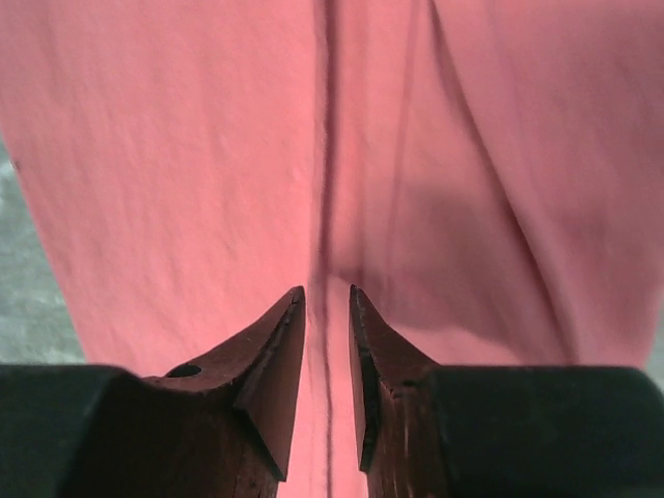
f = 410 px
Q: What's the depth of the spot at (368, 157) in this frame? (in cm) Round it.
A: 14cm
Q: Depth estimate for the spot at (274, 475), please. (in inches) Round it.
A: 4in
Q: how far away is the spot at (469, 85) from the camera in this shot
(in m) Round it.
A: 0.13m
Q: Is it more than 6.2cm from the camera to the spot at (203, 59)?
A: yes
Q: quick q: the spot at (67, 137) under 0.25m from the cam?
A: yes
